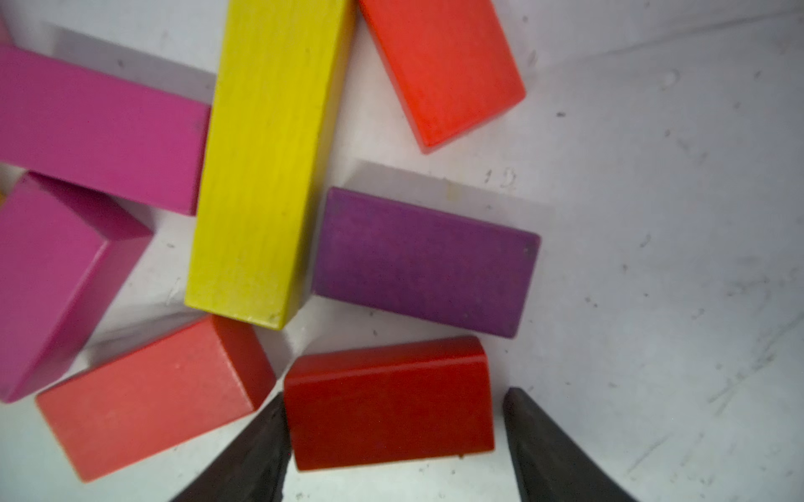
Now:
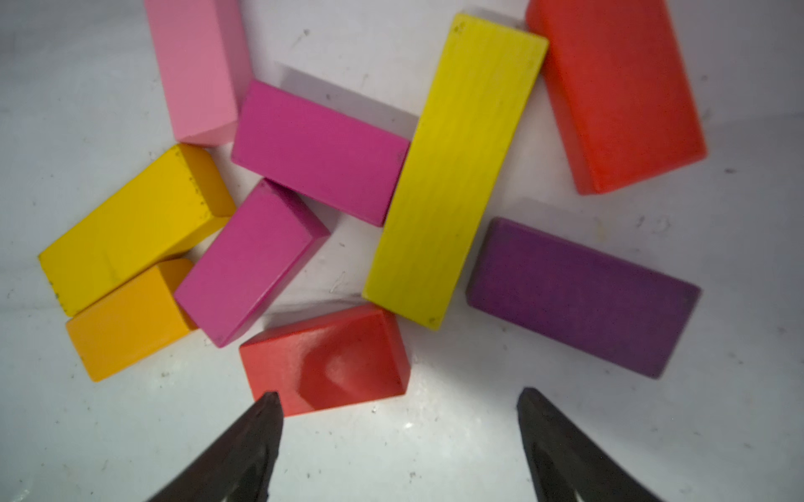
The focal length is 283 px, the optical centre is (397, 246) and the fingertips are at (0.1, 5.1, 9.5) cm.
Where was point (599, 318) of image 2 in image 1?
[447, 285]
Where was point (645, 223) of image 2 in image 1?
[493, 177]
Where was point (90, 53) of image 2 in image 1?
out of view
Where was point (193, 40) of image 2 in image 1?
out of view
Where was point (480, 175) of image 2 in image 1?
[298, 139]
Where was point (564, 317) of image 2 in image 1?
[414, 289]
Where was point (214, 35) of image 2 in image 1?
out of view
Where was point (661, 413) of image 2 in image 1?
[534, 371]
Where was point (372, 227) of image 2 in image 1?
[185, 217]
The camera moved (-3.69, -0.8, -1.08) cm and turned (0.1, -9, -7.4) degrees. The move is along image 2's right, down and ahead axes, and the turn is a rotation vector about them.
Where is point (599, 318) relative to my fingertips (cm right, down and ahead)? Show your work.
Same point in image 1: (447, 285)
Lens distortion: small
Corrected for the turn = (447, 285) rotated by (-0.1, 9, 7.4) degrees = (489, 296)
Parallax in x = 489 - 599 = -110 px
Pixels from centre = 489 - 397 = 92 px
Depth = (focal length * move right - pixels from centre * move ahead) / parallax = (283 * (-3.69) - 92 * (-1.08)) / (-110) = (-1044.27 - (-99.36)) / (-110) = -944.91 / (-110) = 8.6 cm
Right of the camera = (x - centre x) * depth / focal length = (599 - 397) * 8.6 / 283 = 6.1 cm
Down from the camera = (y - centre y) * depth / focal length = (318 - 246) * 8.6 / 283 = 2.2 cm
Offset = (right, down, depth) - fingertips = (6.1, 2.2, 8.6) - (0.1, 5.1, 9.5) = (6.0, -2.9, -0.9) cm
Between the fingers? no
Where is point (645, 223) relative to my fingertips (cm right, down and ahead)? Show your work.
Same point in image 1: (493, 177)
Lens distortion: small
Corrected for the turn = (493, 177) rotated by (-0.1, 9, 7.4) degrees = (555, 189)
Parallax in x = 555 - 645 = -90 px
Pixels from centre = 555 - 397 = 158 px
Depth = (focal length * move right - pixels from centre * move ahead) / parallax = (283 * (-3.69) - 158 * (-1.08)) / (-90) = (-1044.27 - (-170.64)) / (-90) = -873.63 / (-90) = 9.7 cm
Right of the camera = (x - centre x) * depth / focal length = (645 - 397) * 9.7 / 283 = 8.5 cm
Down from the camera = (y - centre y) * depth / focal length = (223 - 246) * 9.7 / 283 = -0.8 cm
Offset = (right, down, depth) - fingertips = (8.5, -0.8, 9.7) - (0.1, 5.1, 9.5) = (8.4, -5.9, 0.2) cm
Between the fingers? no
